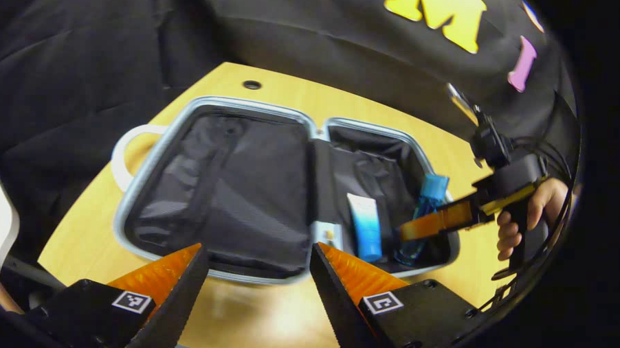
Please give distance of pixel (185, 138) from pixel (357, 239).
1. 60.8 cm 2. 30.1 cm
2
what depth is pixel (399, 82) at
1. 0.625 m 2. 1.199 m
1
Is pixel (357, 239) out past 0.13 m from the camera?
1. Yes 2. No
1
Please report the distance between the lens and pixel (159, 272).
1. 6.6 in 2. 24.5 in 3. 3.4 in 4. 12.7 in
3
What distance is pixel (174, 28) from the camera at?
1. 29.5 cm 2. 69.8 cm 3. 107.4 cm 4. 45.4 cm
4
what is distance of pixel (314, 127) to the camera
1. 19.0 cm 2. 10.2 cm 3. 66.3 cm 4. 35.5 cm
4
